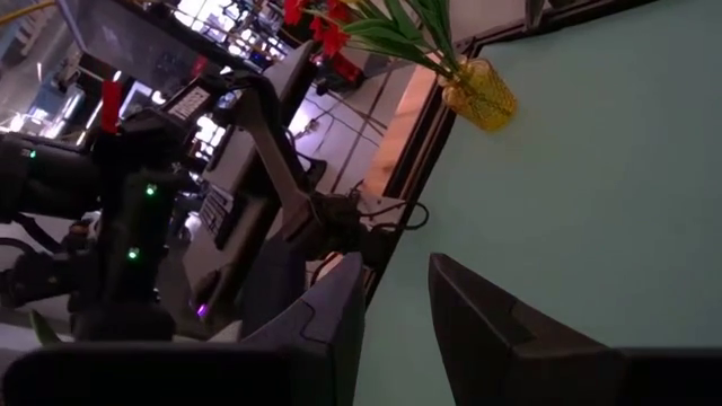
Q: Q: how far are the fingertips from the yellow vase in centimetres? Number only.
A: 40.7
